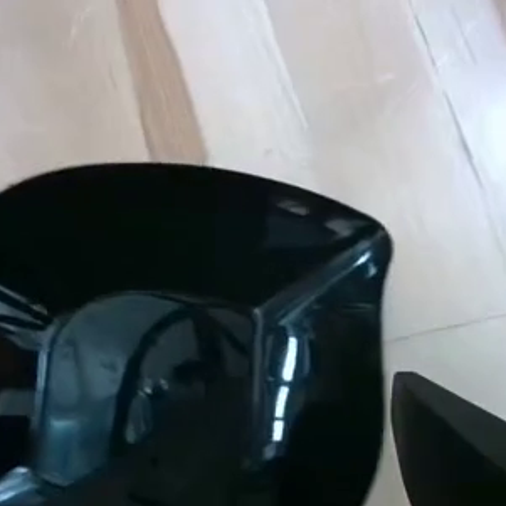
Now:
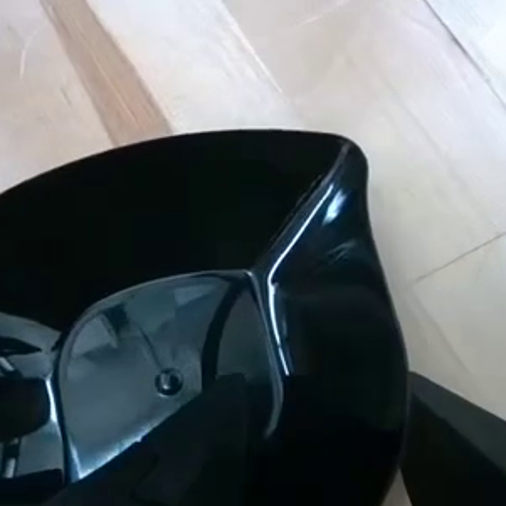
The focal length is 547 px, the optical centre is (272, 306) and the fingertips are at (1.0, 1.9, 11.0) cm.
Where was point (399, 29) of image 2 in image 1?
[420, 115]
